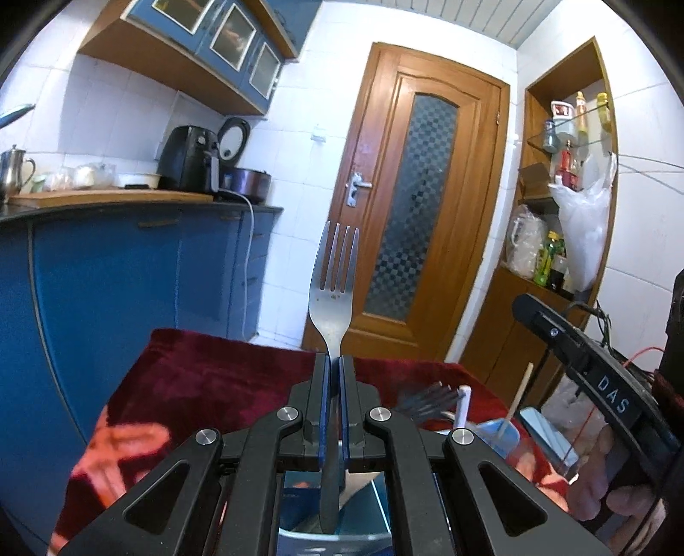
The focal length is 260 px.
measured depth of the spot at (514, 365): 0.830 m
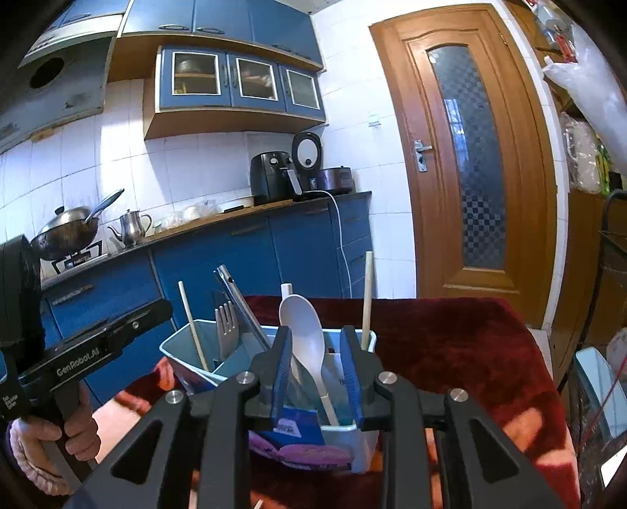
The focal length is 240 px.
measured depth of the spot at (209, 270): 0.745 m
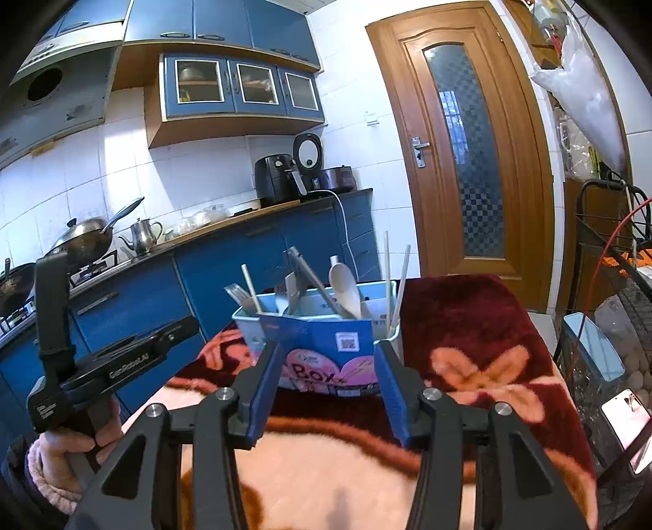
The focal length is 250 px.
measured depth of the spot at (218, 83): 0.845 m
